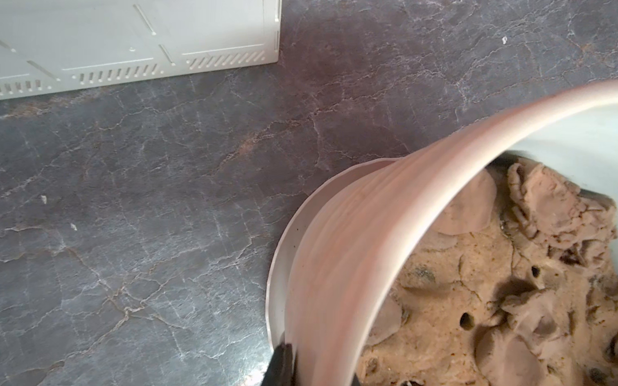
Point (236, 172) and point (604, 257): which of them is farther from the lens?
Point (236, 172).

So how far away from us is point (584, 194) in this picture? Use centimeters.
14.3 centimeters.

What's the distance to point (442, 331) from the camera position? Use centimeters.
13.0 centimeters.

How far is point (533, 75) beyond point (328, 351) as seen from the camera? Use centimeters.
21.6 centimeters.

